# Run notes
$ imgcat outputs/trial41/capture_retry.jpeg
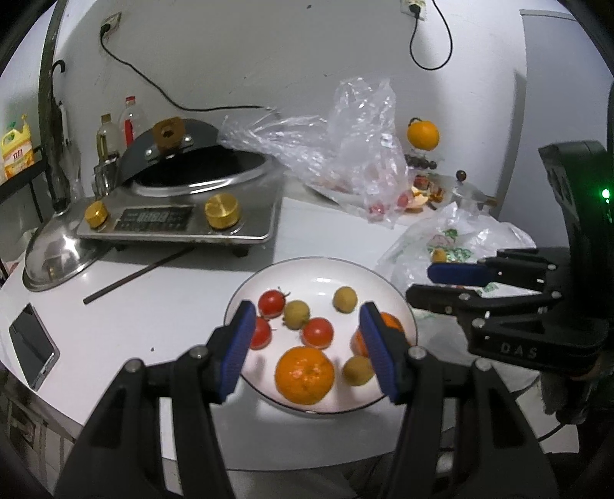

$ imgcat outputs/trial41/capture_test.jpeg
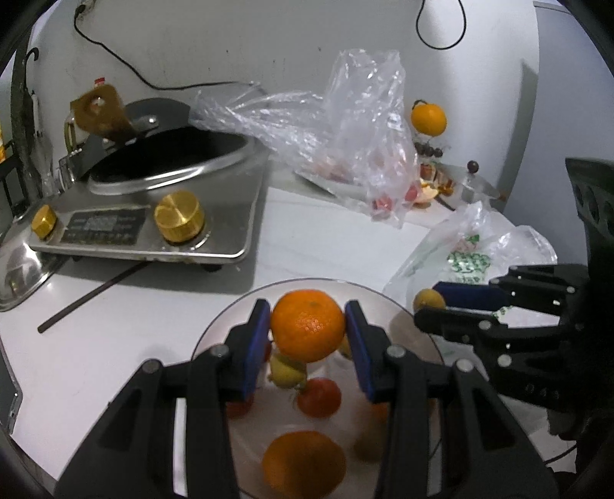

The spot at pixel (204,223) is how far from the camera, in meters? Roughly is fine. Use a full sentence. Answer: By my estimate, the spot at pixel (204,223) is 0.18 m from the camera.
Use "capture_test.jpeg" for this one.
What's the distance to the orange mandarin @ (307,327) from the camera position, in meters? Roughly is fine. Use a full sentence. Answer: Relative to the camera, the orange mandarin @ (307,327) sits at a depth of 0.10 m.
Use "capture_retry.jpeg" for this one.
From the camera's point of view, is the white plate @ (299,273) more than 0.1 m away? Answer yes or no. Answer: yes
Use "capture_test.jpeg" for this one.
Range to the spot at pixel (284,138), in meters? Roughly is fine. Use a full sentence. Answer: The picture puts the spot at pixel (284,138) at a depth of 0.34 m.
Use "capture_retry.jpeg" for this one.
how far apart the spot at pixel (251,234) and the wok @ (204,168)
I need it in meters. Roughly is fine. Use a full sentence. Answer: As the crow flies, the spot at pixel (251,234) to the wok @ (204,168) is 0.18 m.
